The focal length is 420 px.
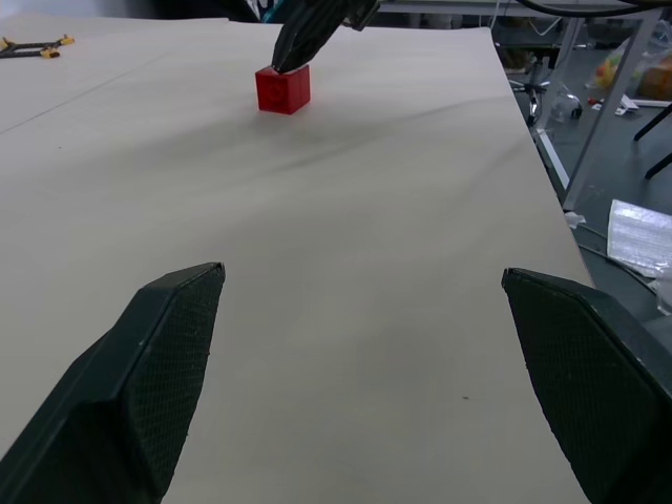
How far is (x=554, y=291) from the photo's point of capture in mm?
81

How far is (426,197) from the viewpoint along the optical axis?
245 millimetres

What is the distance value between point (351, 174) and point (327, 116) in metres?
0.104

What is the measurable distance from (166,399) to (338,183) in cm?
20.5

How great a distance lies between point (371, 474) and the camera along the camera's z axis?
0.114 m

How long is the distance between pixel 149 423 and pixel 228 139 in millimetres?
285

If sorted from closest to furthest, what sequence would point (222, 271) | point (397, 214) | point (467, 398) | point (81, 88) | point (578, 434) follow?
point (578, 434) → point (222, 271) → point (467, 398) → point (397, 214) → point (81, 88)

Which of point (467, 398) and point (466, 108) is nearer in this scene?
point (467, 398)

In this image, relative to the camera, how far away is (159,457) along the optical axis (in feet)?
0.215

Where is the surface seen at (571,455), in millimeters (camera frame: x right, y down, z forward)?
(43, 37, 74)

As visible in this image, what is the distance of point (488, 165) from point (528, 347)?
0.692ft

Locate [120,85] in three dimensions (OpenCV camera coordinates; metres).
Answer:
(-0.230, -0.179, 0.437)

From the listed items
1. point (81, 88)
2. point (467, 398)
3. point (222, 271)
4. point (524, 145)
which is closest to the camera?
point (222, 271)

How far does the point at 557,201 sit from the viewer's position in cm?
24.3

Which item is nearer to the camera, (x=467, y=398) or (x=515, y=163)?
(x=467, y=398)

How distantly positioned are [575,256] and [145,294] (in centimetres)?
19.8

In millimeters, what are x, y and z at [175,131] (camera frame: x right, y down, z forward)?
(-129, -98, 332)

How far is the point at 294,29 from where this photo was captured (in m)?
0.308

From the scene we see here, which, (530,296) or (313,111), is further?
(313,111)

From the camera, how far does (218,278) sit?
3.86 inches

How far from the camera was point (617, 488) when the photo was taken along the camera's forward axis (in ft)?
0.209

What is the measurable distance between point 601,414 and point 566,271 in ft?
0.463

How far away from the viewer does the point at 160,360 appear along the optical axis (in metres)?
0.066
